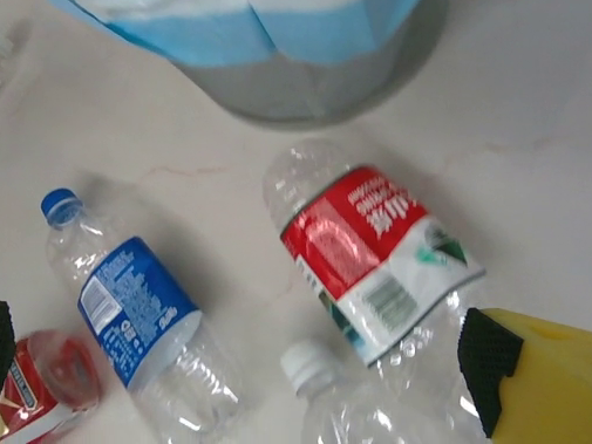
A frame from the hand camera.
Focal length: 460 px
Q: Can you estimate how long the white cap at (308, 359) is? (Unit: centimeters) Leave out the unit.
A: 2.8
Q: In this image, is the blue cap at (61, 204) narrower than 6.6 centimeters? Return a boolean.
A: True
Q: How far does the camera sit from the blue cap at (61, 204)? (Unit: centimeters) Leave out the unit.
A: 37.3
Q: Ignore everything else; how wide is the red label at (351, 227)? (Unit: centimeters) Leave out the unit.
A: 7.0
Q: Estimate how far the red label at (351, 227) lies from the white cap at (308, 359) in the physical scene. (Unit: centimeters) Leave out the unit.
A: 7.8
